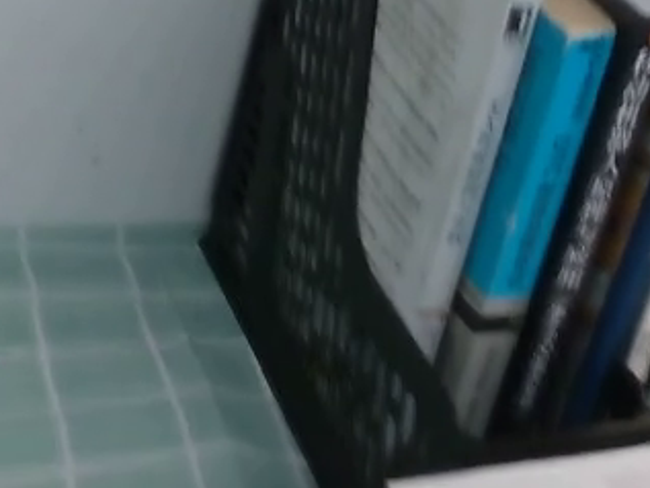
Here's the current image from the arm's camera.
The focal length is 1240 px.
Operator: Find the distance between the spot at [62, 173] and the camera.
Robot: It's about 62.4 cm away.
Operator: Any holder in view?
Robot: yes
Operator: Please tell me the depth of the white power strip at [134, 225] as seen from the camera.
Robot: This image doesn't seem to have a white power strip in it.
